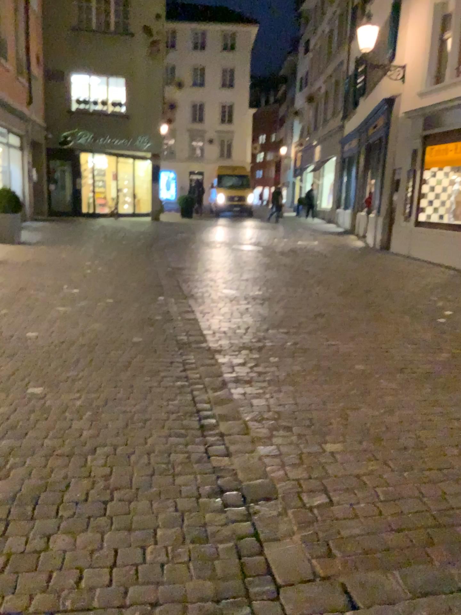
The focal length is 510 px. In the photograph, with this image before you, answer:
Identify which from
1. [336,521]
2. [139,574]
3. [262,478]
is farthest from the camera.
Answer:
[262,478]

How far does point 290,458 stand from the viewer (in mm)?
2584

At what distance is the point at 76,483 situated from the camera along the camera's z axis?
2.24 m

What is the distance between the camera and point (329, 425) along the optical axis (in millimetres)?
2961

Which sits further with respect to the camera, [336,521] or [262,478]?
[262,478]

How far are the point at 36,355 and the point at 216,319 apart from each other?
180 cm

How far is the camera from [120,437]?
2.68 meters

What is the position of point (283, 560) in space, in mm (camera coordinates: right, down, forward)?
(197, 948, 1879)

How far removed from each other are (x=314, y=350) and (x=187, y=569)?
2.65m

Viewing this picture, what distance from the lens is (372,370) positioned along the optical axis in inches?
152

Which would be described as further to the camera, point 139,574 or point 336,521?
point 336,521

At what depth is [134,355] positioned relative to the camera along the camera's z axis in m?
3.91

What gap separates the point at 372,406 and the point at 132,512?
1.75 meters

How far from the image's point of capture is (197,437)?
109 inches

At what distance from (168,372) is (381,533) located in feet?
6.43

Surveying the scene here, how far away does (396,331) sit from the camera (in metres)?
4.90

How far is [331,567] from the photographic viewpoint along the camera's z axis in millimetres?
1847

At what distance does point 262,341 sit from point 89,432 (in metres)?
2.05

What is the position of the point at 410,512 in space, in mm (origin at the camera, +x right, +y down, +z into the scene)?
(770, 897, 2182)

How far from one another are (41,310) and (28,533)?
3217 mm

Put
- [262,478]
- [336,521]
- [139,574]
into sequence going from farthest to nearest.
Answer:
[262,478] > [336,521] > [139,574]

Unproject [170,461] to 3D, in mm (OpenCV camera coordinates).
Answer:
(-287, 778, 2490)
